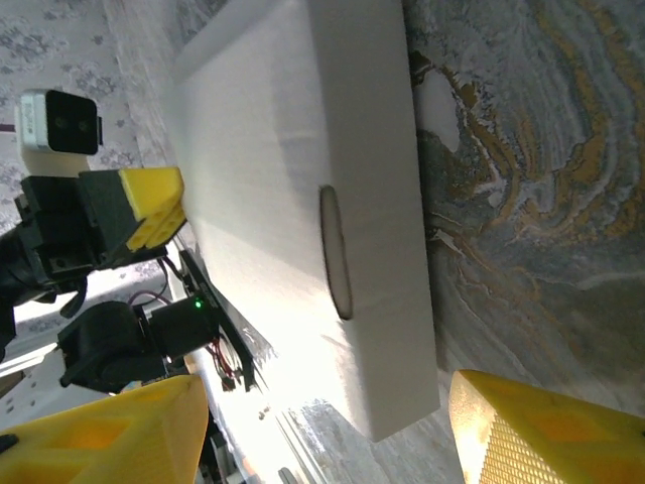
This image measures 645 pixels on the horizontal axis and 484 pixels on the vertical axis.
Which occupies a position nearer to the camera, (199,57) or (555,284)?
(555,284)

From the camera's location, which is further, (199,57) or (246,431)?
(246,431)

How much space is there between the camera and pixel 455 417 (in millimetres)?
90

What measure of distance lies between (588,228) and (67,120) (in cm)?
31.2

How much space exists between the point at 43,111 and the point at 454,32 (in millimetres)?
274

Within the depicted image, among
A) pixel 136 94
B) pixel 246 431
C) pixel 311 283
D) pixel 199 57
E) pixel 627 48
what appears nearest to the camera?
pixel 627 48

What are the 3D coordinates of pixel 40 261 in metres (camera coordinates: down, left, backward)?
(0.012, 0.178, -0.245)

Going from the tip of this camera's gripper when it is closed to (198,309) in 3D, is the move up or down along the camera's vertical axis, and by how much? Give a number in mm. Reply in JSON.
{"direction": "down", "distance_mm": 40}

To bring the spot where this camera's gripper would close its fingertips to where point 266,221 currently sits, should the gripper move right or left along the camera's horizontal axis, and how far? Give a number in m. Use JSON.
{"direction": "left", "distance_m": 0.021}

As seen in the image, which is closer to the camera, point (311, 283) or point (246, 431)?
point (311, 283)

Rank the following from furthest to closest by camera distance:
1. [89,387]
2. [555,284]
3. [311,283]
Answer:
[89,387], [311,283], [555,284]

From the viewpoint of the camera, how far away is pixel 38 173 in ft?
0.88

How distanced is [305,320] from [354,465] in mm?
154

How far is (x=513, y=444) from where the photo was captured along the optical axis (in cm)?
6.4

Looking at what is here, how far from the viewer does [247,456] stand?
25.55 inches

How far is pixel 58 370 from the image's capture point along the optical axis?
38.7 cm

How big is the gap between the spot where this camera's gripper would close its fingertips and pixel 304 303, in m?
0.04

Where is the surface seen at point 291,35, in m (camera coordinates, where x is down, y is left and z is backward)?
(-0.050, 0.008, -0.095)

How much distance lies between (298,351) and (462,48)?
0.376 feet

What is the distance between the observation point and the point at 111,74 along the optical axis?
53.5 cm

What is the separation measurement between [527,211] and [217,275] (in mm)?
185

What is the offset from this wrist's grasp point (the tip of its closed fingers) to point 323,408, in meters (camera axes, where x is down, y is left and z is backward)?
(0.072, 0.002, -0.161)

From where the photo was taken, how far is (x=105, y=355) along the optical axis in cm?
38.1

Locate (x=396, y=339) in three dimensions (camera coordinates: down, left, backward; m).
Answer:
(0.029, -0.022, -0.118)

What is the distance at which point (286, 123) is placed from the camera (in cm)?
10.8

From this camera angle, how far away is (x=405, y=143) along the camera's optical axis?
10.5 centimetres

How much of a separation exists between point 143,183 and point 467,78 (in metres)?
0.21
